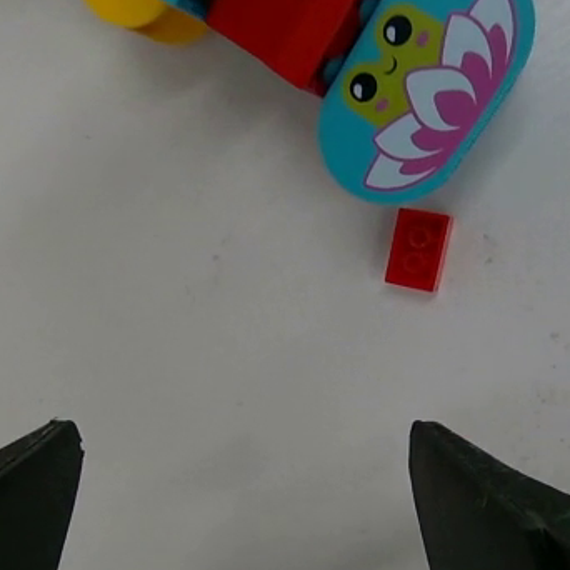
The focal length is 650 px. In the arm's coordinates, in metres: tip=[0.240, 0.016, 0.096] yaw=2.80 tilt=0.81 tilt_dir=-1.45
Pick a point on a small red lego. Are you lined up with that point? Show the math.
Small red lego: at (420, 237)
Where the gripper would land if lowered vertically: (353, 369)
Offset right in the image ≈ 0.023 m
Offset up in the image ≈ 0.044 m
Image right, in the arm's axes = (cos(yaw), sin(yaw)) = (cos(2.80), sin(2.80)) = (-0.942, 0.335)
Image up, in the arm's axes = (-sin(yaw), cos(yaw)) = (-0.335, -0.942)
Move = offset right × image right + offset up × image up = 0.023 × (-0.942, 0.335) + 0.044 × (-0.335, -0.942) = (-0.036, -0.034) m
Goal = tip + move = (0.240, 0.016) + (-0.036, -0.034) = (0.204, -0.018) m
Distance to move = √((-0.036)² + (-0.034)²) = 0.050 m
Lined up (within 0.02 m)? 0.050 ≥ 0.02, so no
